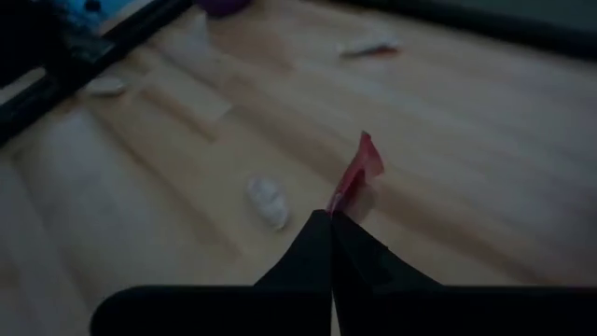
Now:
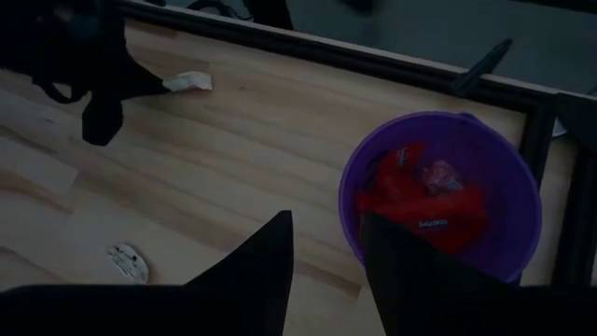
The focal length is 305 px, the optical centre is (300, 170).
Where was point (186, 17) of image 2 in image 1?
out of view
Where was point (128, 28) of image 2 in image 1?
[313, 4]
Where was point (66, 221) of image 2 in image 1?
[206, 146]
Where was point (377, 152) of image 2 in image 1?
out of view
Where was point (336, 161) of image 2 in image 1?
[559, 147]
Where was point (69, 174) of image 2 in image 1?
[222, 106]
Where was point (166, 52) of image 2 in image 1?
[349, 24]
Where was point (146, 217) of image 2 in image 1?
[295, 159]
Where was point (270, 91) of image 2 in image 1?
[468, 67]
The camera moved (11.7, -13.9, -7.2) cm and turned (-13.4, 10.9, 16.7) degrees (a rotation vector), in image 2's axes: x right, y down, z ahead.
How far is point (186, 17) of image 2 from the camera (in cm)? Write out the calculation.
Same point in image 1: out of view, so can't triangulate
Depth ≈ 46.0 cm
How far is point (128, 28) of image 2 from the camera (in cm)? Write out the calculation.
Same point in image 1: (313, 4)
Lens distortion: small
Without the rotation = (313, 4) rotated by (13.4, -10.9, -16.7) degrees = (181, -97)
Parallax in y = -97 - 28 = -125 px
Pixels from centre = -97 - 170 = -267 px
Depth = (focal length * move down - pixels from centre * move ahead) / parallax = (305 * (-13.9) - (-267) * (-7.2)) / (-125) = (-4239.5 - 1922.4) / (-125) = -6161.9 / (-125) = 49.3 cm
